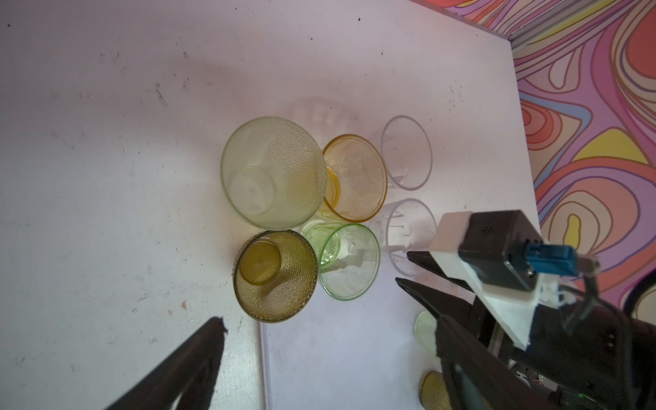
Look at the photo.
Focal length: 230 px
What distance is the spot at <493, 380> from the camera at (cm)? 6.4 cm
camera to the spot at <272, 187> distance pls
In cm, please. 27.2 cm
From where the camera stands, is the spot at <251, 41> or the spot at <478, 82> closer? The spot at <251, 41>
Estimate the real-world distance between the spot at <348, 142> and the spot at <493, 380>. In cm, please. 20.2 cm
